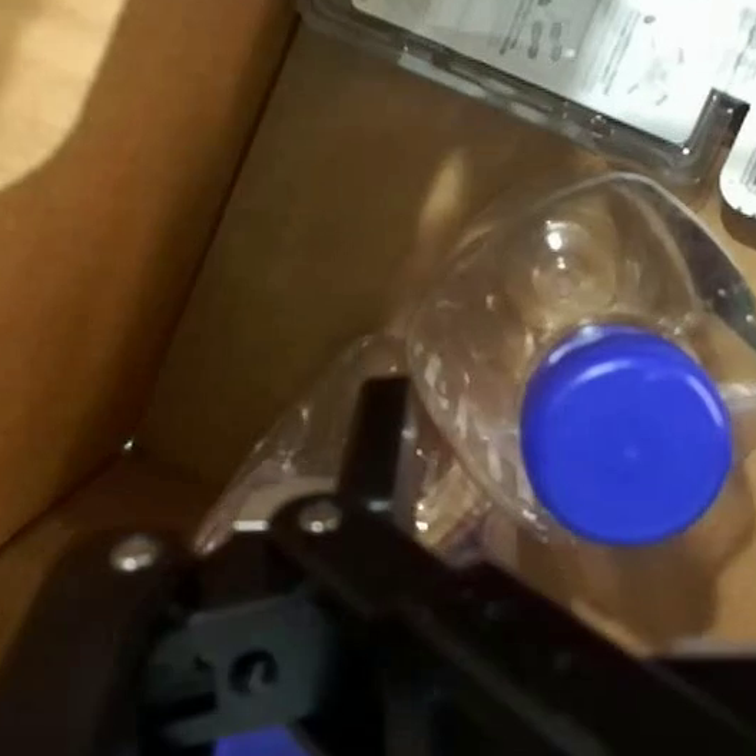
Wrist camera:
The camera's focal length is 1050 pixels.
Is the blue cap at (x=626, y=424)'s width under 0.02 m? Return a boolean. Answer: false
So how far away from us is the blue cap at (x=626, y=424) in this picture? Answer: 15.4 cm
